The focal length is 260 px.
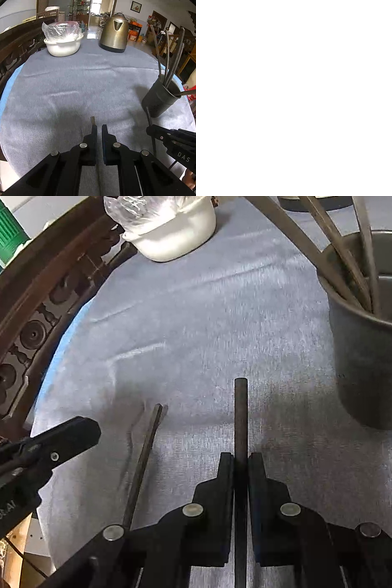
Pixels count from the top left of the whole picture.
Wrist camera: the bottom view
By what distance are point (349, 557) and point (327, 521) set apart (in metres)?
0.082

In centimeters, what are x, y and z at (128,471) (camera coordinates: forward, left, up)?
(21.7, 6.1, -6.9)

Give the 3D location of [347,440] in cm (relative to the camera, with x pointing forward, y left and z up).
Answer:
(14.2, -9.6, -3.2)

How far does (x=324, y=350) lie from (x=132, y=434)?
7.26 inches

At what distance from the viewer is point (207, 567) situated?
0.143 meters

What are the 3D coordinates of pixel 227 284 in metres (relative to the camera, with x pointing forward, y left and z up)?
(0.293, -0.035, 0.131)

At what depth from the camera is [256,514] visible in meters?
0.076

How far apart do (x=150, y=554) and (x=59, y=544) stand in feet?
0.795

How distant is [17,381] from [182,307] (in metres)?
0.362

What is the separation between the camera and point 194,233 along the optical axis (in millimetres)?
374

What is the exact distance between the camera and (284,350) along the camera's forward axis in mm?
203

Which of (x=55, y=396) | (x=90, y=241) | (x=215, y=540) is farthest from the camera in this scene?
(x=90, y=241)

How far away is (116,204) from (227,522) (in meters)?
0.475

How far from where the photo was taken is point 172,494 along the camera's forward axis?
0.185 meters

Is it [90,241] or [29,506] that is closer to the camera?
[29,506]

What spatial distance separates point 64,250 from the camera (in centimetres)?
44.5

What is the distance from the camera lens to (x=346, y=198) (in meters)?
0.280

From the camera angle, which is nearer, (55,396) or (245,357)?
(245,357)

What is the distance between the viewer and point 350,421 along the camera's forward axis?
0.147m

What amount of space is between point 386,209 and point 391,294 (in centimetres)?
33.2

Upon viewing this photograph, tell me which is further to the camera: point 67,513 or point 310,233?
point 310,233

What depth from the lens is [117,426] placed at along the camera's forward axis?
0.252 metres

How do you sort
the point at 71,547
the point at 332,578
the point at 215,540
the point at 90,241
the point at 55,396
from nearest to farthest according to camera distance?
the point at 332,578 → the point at 215,540 → the point at 71,547 → the point at 55,396 → the point at 90,241
